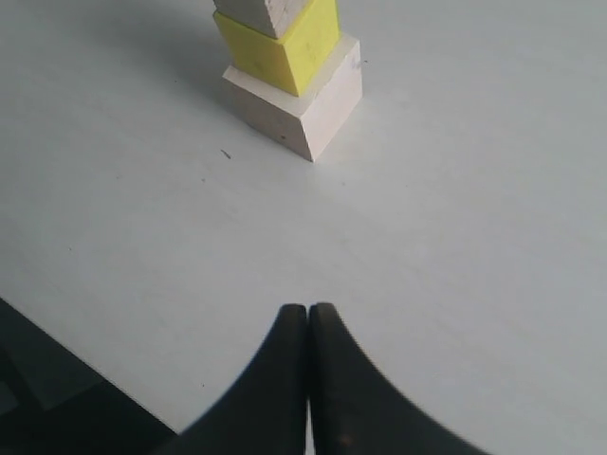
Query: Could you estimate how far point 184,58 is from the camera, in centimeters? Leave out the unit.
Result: 48.4
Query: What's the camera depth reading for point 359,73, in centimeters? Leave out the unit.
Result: 39.8
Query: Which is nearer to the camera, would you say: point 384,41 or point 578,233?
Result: point 578,233
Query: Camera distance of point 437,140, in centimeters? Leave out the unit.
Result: 41.0
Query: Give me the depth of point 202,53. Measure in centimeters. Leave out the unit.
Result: 48.3
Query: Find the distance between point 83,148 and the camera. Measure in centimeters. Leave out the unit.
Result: 46.6
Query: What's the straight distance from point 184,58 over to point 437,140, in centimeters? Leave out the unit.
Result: 26.9
